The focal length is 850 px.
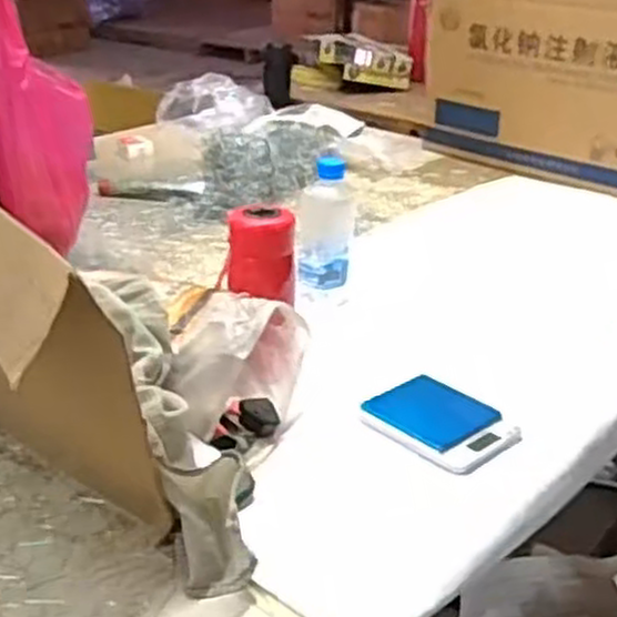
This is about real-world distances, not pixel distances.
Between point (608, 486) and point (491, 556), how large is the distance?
37.91 inches

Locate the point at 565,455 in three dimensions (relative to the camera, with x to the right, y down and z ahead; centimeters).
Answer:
(23.3, 13.4, 78.9)

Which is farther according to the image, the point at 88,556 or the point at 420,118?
the point at 420,118

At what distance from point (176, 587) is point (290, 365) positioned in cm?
27.0

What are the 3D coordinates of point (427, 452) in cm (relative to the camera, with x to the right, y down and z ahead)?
(10.6, 12.9, 76.7)

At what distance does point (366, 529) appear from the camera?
0.688 metres

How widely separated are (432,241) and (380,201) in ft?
0.453

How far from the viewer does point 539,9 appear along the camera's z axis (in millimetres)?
1526

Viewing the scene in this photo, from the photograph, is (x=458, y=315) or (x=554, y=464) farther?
(x=458, y=315)

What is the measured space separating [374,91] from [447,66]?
0.420 meters

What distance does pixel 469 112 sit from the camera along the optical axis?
164.8cm

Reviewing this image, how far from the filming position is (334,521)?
69.3cm

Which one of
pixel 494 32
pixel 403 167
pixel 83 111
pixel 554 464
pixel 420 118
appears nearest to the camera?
pixel 554 464

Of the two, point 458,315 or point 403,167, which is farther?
point 403,167

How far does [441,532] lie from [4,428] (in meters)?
0.395

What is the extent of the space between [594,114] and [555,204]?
0.594 feet

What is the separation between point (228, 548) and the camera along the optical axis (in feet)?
2.044

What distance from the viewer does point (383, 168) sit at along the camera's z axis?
1.637 m

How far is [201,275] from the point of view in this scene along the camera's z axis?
1.154 m

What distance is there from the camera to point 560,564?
3.322 ft

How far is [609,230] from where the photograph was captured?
1.377m

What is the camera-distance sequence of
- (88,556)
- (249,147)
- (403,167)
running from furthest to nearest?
(403,167)
(249,147)
(88,556)

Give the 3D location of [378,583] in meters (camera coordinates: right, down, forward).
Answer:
(0.053, 0.207, 0.638)
